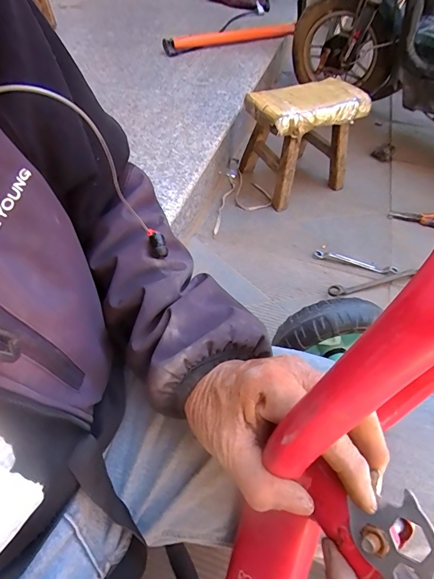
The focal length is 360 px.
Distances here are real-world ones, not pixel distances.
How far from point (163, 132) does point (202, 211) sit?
0.221 m

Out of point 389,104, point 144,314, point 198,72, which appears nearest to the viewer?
point 144,314

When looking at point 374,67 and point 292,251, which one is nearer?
point 292,251

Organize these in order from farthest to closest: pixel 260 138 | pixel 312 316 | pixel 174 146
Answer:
1. pixel 260 138
2. pixel 174 146
3. pixel 312 316

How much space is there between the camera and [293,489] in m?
0.197

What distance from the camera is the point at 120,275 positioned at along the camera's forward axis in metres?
0.287

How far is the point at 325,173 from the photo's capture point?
109.3 cm

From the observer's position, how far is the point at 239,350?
0.262 meters

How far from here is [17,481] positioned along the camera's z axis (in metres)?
0.200

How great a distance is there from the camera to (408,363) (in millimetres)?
141

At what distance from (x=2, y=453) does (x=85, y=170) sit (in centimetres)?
17.6

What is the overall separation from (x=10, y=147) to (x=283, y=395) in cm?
19.3

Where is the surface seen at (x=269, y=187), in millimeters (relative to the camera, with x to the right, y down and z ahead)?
(153, -298, 1062)

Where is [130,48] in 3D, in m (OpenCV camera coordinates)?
(-0.293, -0.812, 1.227)

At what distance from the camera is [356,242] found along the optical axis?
93.3cm

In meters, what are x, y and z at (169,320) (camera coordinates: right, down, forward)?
(-0.035, 0.022, 0.265)

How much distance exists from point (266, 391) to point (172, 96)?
41.18 inches

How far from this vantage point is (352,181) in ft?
3.617

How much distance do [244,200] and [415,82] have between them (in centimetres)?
58.1

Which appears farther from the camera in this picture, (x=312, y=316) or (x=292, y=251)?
(x=292, y=251)

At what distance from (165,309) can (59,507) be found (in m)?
0.153

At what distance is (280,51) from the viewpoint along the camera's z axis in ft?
4.545

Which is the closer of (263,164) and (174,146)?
(174,146)
